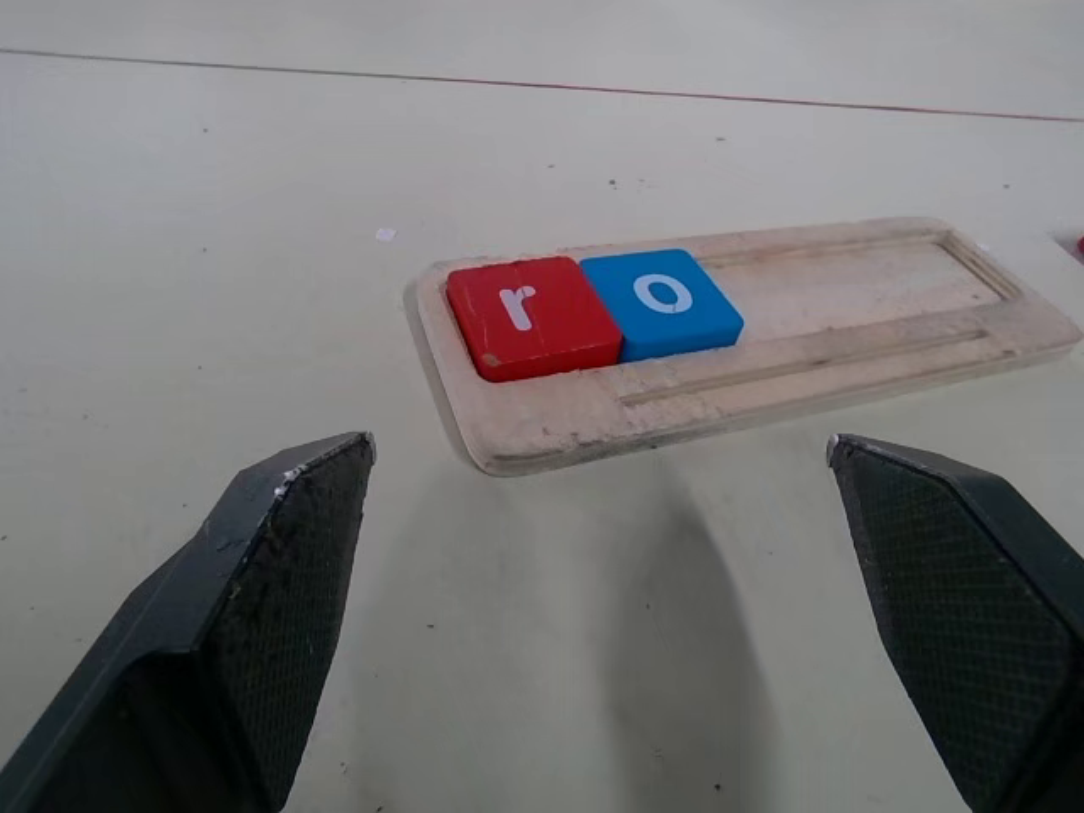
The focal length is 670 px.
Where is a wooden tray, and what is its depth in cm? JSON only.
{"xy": [874, 309], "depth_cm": 17.4}
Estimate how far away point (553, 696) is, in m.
0.10
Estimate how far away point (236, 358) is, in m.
0.13
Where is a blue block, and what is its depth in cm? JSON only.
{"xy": [668, 309], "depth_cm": 15.1}
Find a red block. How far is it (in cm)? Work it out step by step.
Location: (532, 317)
Edges: (461, 329), (603, 307)
Apparent size = sqrt((603 - 461)^2 + (329 - 307)^2) = 144 px
Actual size ≈ 3.2 cm
Distance = focal length * actual size / apparent size = 670 * 3.2 / 144 = 14.9 cm
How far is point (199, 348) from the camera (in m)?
0.13
